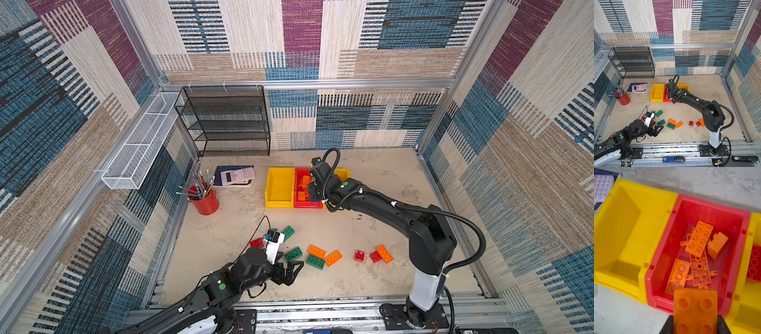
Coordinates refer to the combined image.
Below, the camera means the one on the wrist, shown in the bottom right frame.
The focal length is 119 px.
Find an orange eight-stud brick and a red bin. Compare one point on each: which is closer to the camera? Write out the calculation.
Orange eight-stud brick: pixel (695, 329), depth ≈ 7.8 cm
Red bin: pixel (710, 208), depth ≈ 19.1 cm
Depths: 7.8 < 19.1
Closer: orange eight-stud brick
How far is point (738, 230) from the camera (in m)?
0.19
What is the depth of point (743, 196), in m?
0.28
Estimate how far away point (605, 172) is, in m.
0.32
